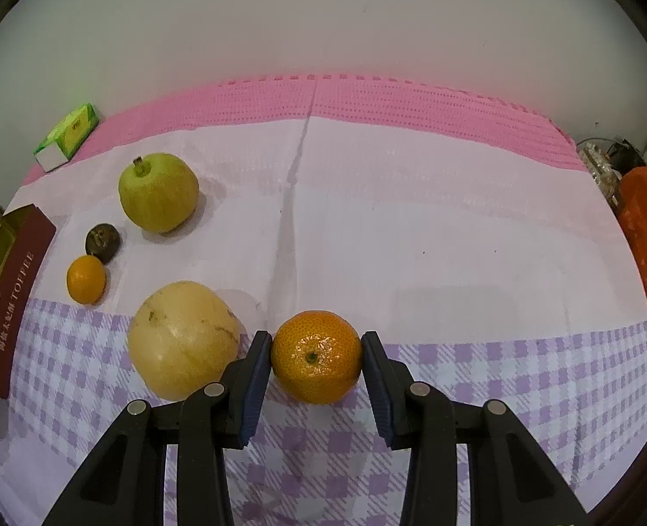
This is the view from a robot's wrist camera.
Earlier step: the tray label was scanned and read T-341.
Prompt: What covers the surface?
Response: A white cloth with a pink band and a purple checked section covers it.

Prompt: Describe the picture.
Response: A black gripper is positioned around an orange citrus fruit on a patterned cloth, with several other fruits and a couple of boxes to the left.

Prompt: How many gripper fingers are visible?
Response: Two

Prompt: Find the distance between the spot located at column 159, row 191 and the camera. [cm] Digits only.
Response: 15.8

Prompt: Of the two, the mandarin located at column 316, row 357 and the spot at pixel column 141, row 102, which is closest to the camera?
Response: mandarin located at column 316, row 357

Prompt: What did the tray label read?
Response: T-341

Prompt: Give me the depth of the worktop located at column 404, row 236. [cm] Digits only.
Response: 19.2

